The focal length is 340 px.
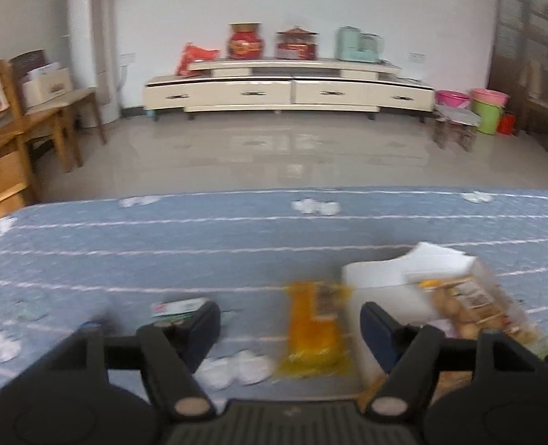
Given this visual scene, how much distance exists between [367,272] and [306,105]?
2.19 m

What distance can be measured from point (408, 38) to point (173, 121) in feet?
6.34

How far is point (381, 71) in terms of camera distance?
221.8 centimetres

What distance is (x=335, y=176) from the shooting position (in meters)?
1.64

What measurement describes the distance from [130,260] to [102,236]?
0.08 metres

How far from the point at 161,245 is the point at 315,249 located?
186mm

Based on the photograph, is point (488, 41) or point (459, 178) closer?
point (459, 178)

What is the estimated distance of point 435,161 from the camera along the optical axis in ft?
5.98

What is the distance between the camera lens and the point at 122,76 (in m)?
2.32

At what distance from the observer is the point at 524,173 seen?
176.5 centimetres

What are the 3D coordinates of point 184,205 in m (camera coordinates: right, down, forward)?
(-0.128, -0.024, 0.472)

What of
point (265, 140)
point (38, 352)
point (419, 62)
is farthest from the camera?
point (419, 62)

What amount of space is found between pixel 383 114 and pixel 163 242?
2.54 meters

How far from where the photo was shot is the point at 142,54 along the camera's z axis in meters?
2.23

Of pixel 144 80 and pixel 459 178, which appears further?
pixel 144 80

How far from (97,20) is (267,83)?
4.492 ft

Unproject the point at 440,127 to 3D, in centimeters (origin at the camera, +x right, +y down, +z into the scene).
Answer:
(109.6, -64.3, 198.4)

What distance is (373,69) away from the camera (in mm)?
2206

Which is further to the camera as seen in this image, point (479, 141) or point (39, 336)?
point (479, 141)

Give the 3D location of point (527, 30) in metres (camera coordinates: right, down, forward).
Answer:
(2.222, -1.763, 1.989)

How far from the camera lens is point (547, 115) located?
2.24 metres

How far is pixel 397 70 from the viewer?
2232 millimetres

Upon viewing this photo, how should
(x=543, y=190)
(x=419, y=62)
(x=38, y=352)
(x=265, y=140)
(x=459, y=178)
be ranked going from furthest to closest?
(x=419, y=62), (x=265, y=140), (x=459, y=178), (x=543, y=190), (x=38, y=352)
